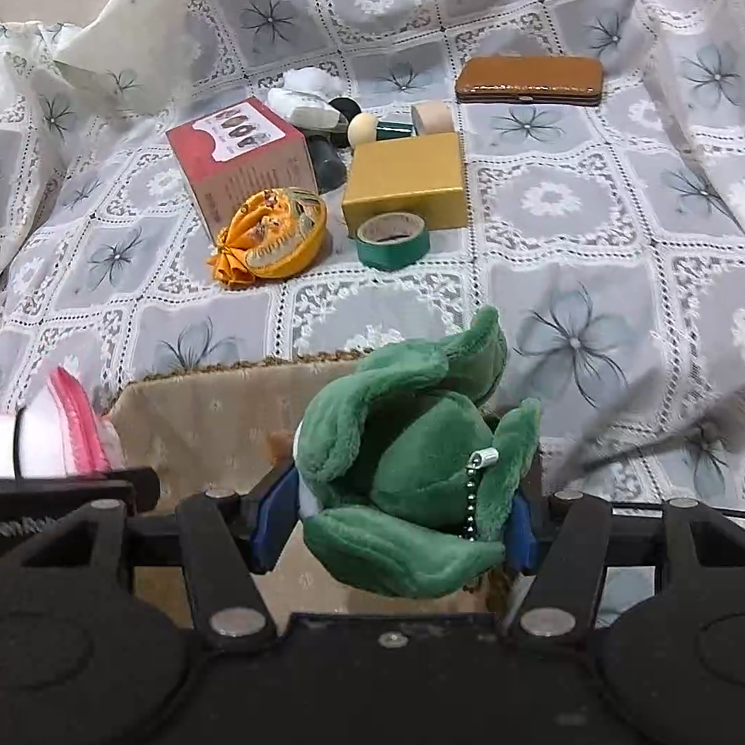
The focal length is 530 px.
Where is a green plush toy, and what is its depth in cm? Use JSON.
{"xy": [404, 513], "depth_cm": 12.3}
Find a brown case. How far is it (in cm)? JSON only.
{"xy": [490, 78], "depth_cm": 49.4}
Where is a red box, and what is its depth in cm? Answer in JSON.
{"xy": [235, 152], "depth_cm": 38.3}
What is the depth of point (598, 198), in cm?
35.3
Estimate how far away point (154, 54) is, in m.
0.550
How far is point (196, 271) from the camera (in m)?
0.394
